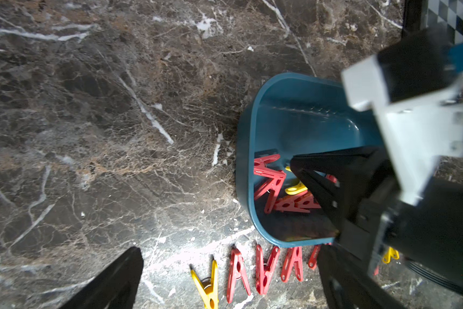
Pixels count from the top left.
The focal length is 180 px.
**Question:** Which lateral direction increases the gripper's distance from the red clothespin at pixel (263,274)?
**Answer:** Left

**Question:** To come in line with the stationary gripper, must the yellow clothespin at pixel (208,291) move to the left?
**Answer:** No

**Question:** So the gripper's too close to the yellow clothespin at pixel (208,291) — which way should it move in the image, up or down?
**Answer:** Up

